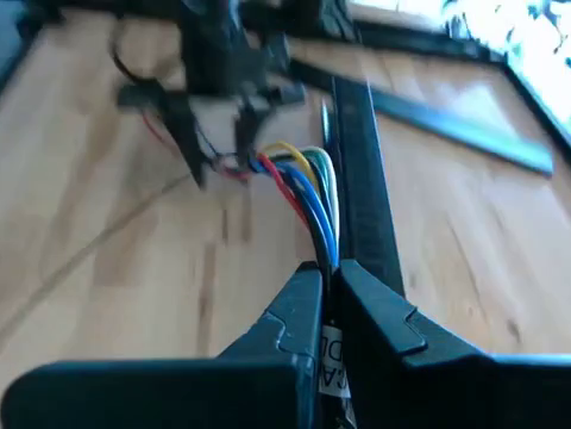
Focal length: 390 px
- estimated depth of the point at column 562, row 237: 43.5 cm.
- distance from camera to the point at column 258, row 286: 33.6 cm.
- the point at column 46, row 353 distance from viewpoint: 27.7 cm.
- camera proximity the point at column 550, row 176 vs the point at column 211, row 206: The point at column 211, row 206.
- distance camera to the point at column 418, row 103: 54.8 cm.
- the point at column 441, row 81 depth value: 60.7 cm.
